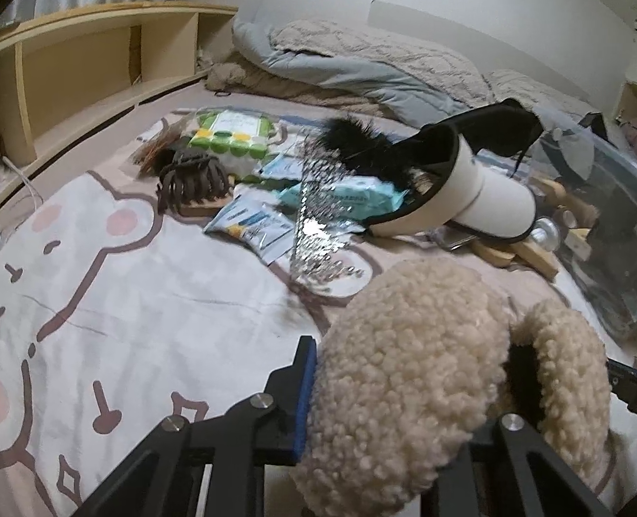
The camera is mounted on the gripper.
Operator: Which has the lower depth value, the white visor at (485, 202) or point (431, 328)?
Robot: point (431, 328)
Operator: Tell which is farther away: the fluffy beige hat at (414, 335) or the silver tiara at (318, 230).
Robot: silver tiara
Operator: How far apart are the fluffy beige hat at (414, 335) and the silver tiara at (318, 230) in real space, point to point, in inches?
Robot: 9.2
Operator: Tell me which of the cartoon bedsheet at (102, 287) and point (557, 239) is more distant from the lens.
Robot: point (557, 239)
